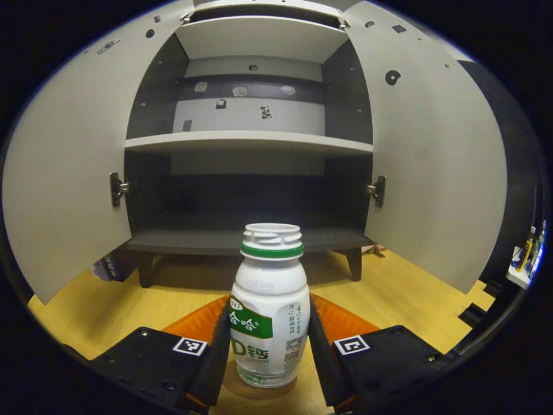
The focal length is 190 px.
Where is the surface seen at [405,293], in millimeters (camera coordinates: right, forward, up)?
(273, 276, -201)

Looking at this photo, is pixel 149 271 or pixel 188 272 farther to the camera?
pixel 188 272

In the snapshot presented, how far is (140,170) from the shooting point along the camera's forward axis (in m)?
0.293

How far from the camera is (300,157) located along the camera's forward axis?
0.509 m

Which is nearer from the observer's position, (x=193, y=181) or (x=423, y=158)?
(x=423, y=158)

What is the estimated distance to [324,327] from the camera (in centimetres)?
8.7

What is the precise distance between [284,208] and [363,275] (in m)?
0.301

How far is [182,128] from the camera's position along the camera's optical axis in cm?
48.3

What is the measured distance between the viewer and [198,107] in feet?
1.558

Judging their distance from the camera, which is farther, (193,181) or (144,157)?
(193,181)

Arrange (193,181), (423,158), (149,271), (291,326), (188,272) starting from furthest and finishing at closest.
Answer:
(193,181) > (188,272) > (149,271) > (423,158) > (291,326)

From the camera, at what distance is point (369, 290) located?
30.4 cm

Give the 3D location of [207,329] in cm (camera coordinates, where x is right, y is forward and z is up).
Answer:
(-4.1, 8.1, -8.3)

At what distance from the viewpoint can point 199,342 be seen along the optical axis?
63 mm

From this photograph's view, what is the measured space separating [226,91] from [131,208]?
49.4 cm

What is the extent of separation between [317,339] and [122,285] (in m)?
0.400

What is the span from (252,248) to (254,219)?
302 mm

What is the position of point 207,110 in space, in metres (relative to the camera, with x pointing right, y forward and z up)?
(-0.216, 0.484, 0.352)

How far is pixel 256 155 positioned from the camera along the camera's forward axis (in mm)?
493

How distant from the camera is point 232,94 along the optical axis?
483mm

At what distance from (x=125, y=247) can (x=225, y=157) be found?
1.195ft

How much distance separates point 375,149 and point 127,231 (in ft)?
1.539

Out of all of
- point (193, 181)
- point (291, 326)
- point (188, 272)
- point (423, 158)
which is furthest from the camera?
point (193, 181)
